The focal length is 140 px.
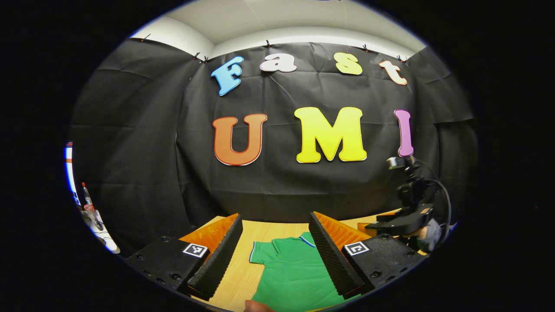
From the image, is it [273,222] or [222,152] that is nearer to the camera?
[273,222]

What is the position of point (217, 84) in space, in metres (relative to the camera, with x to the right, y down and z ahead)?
(-0.411, -0.581, 0.771)

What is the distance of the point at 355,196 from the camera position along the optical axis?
55.6 cm

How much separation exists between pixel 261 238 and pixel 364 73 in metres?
1.143

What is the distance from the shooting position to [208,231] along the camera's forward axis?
0.097m

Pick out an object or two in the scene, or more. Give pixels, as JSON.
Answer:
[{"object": "green shirt", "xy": [295, 273]}]

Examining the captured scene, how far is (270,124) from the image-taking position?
674mm

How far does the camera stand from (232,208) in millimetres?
676

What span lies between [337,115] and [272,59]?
2.048 feet

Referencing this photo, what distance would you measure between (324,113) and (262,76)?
464 millimetres

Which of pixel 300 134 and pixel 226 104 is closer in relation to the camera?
pixel 300 134

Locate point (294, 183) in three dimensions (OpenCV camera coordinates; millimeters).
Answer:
(77, 126, 612)

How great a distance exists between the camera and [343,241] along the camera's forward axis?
80 millimetres

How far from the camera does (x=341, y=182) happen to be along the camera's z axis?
56.7cm

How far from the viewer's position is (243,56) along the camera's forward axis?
73.7cm

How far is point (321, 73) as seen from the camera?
0.642m

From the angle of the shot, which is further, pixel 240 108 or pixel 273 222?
pixel 240 108

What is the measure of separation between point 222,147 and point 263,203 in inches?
15.24
